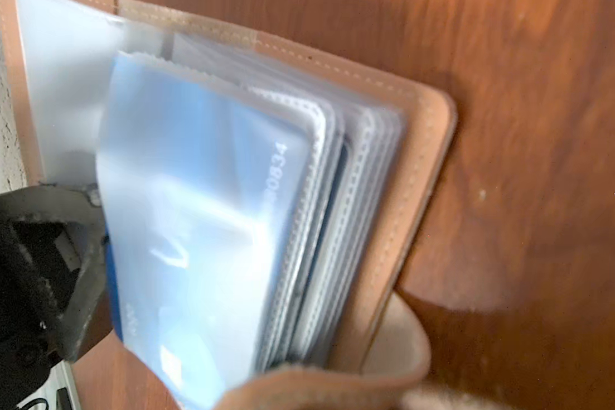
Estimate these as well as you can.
Which side of the gripper jaws is the blue credit card near (209, 177) on in the image, right or left?

left

As the image shows it, is the beige card holder near (413, 132) left or right of the blue credit card near (209, 177)?

right

up or down in the image to move the gripper away from the blue credit card near (209, 177)?

down

